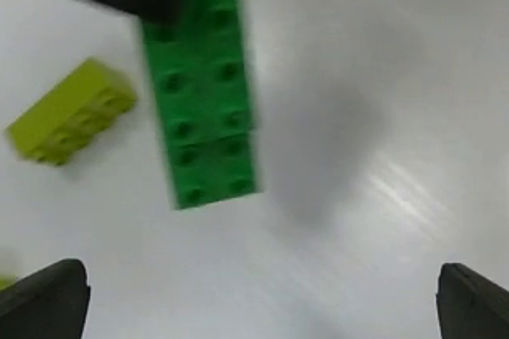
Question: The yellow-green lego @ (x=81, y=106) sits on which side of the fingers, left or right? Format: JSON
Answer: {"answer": "left"}

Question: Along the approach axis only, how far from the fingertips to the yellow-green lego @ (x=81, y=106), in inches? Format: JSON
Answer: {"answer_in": 6.1}

